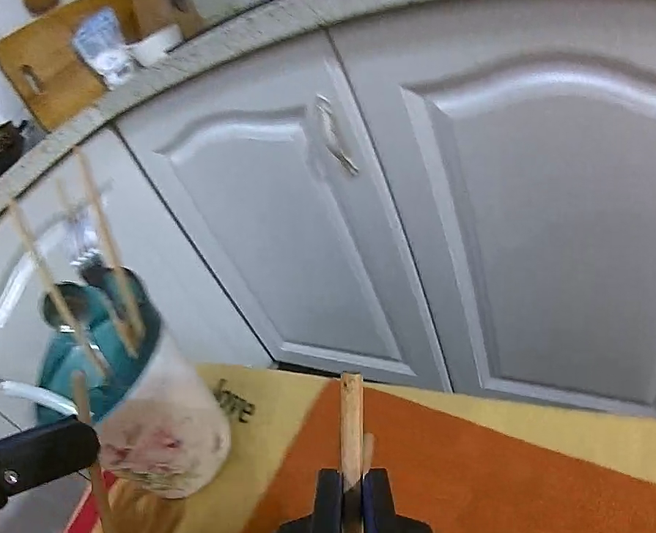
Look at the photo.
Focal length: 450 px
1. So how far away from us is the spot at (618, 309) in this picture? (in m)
0.476 m
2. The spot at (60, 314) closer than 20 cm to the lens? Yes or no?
no
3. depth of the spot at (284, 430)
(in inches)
12.5 in
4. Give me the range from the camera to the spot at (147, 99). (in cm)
61.9 cm
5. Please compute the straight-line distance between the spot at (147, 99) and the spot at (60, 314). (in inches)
17.3 in
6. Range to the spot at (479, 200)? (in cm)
49.4 cm
